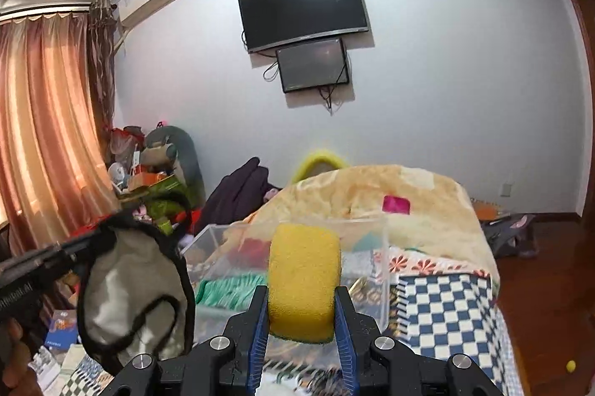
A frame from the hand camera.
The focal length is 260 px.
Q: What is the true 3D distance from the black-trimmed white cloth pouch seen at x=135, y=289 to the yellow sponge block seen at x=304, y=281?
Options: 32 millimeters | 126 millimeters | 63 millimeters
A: 126 millimeters
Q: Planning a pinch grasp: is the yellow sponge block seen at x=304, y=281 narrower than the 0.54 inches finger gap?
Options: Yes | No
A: No
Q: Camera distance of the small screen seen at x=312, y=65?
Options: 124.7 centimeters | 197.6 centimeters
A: 124.7 centimeters
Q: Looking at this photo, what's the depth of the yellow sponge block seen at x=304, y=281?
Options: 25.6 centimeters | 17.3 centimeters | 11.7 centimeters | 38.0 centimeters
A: 11.7 centimeters
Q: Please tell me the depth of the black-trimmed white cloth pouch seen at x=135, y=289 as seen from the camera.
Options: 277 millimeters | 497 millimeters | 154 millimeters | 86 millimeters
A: 154 millimeters
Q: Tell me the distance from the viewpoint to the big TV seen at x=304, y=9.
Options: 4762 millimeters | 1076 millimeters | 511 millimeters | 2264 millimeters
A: 1076 millimeters
